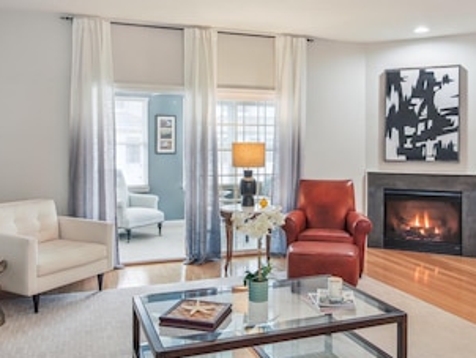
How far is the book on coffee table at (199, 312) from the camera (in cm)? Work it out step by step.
Edges: (165, 311), (227, 318)
True size ≈ 32.5 cm
Size in pixels = √((227 − 165)² + (318 − 311)²) = 62 px
Focal length ≈ 450 px
Distance from the camera = focal length × true size ÷ size in pixels = 450 × 32.5 ÷ 62 = 235.9 cm
